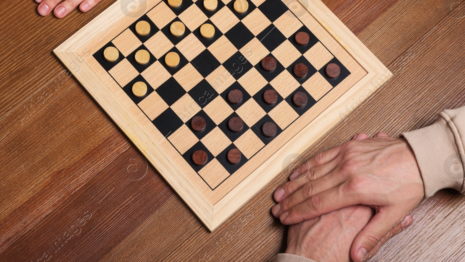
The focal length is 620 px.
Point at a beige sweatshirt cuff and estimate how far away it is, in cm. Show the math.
Pixel: (437, 156)
Endpoints: (428, 126), (447, 187)
Size in the image = sqrt((447 - 428)**2 + (187 - 126)**2) = 64 px
Real size ~ 7.9 cm
Depth = focal length * real size / size in the image = 620 * 7.9 / 64 = 76.5 cm
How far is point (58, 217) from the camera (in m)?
0.766
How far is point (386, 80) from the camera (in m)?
0.811
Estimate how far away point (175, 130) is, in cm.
78.9
